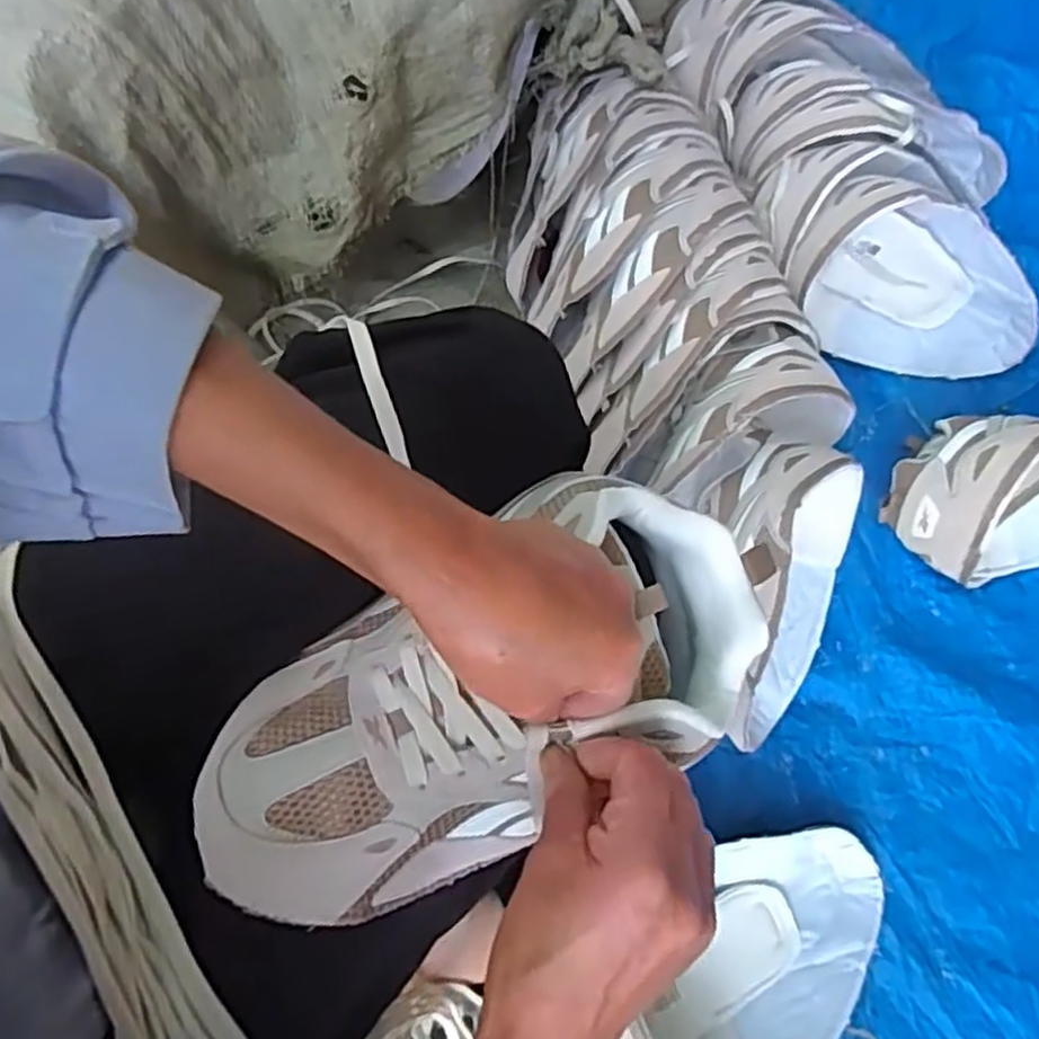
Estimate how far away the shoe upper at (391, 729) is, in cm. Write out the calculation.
Opposite edges: (198, 842), (742, 559)
Actual size ≈ 25.9 cm
Apparent size = √((742 − 198)² + (842 − 559)²) = 613 px
Focal length ≈ 810 px
Distance from the camera = focal length × actual size / apparent size = 810 × 25.9 / 613 = 34.2 cm
